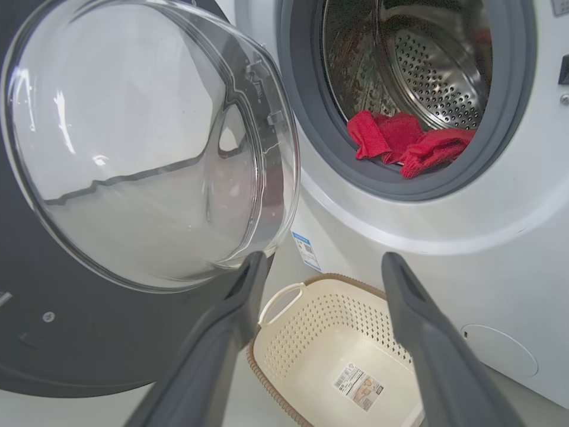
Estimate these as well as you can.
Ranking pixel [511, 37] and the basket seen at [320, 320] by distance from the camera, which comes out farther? the basket seen at [320, 320]
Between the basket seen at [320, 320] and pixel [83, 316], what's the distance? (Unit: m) ~0.441 metres
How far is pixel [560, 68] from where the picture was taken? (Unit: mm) ~187 millimetres
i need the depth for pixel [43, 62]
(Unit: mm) ~184 millimetres
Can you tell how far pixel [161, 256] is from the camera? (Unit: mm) ~247 millimetres
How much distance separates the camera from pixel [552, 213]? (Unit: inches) ~9.0 inches
